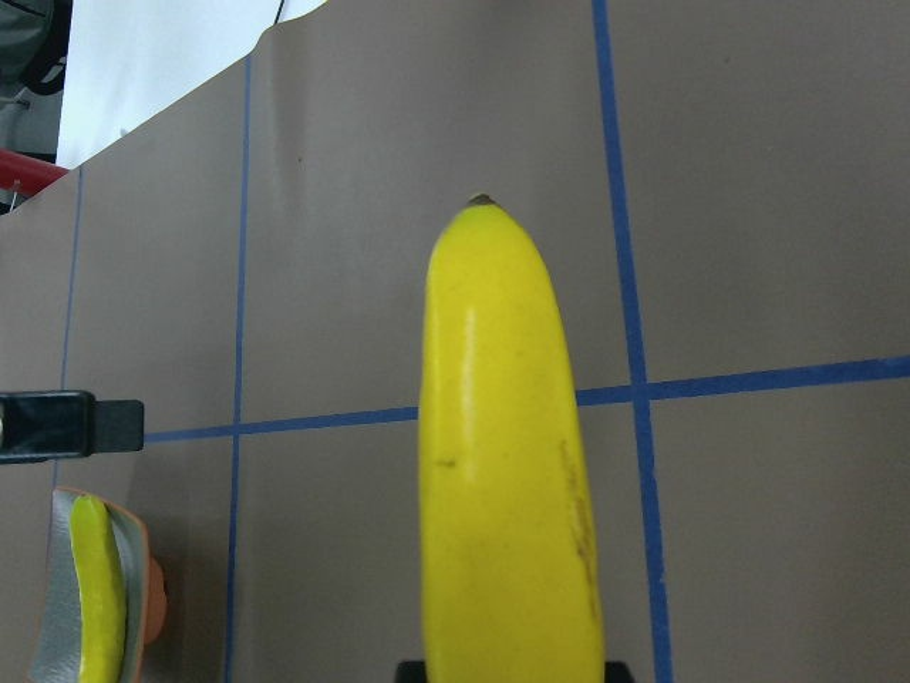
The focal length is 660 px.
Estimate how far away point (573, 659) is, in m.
0.14
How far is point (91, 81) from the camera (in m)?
1.23
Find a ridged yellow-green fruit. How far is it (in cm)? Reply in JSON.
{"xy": [506, 527], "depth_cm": 14.4}
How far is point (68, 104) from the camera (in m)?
1.28
